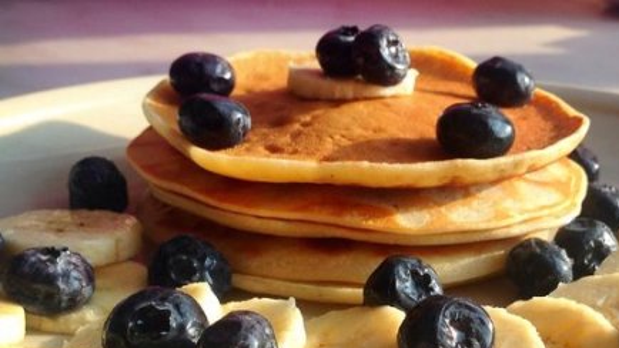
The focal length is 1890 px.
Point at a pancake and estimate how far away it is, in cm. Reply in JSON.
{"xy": [362, 203], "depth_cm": 32.7}
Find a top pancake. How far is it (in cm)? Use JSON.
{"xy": [365, 129], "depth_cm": 34.2}
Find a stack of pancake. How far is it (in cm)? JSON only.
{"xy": [354, 181], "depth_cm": 32.3}
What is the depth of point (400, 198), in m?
0.330
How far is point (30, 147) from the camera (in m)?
0.382
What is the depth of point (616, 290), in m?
0.317
